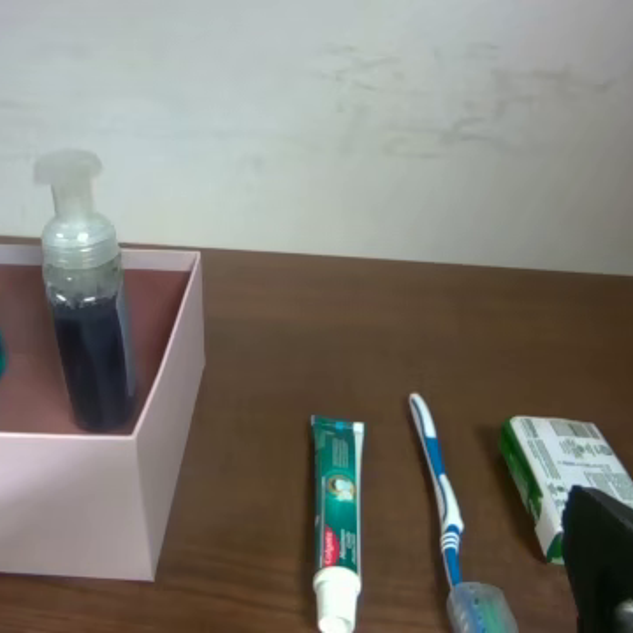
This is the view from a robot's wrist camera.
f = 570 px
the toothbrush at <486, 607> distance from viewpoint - 25.4 cm.
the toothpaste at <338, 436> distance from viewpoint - 35.3 cm.
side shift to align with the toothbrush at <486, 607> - 10.1 cm to the right.
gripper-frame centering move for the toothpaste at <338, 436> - 4.7 cm to the right, then 14.4 cm down.
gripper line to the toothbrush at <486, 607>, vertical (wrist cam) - 15.4 cm down.
